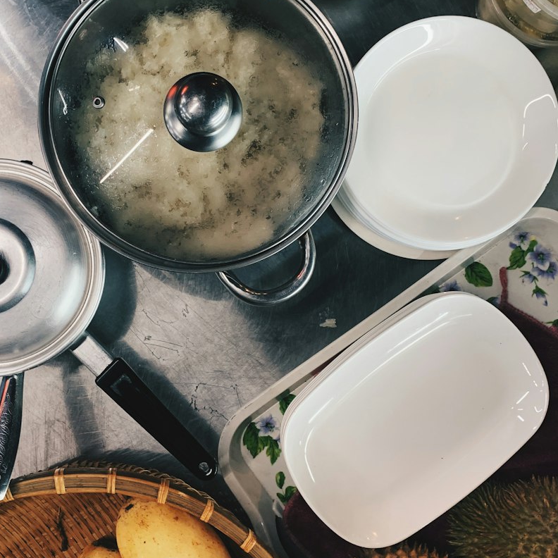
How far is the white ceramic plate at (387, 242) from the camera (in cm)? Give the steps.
Edge pixels: (331, 202), (447, 258)
Real size ≈ 18.3 cm
Size in pixels = sqrt((447 - 331)^2 + (258 - 202)^2) = 129 px
Focal length ≈ 640 px
Distance from the camera = focal length * real size / size in pixels = 640 * 18.3 / 129 = 90.8 cm
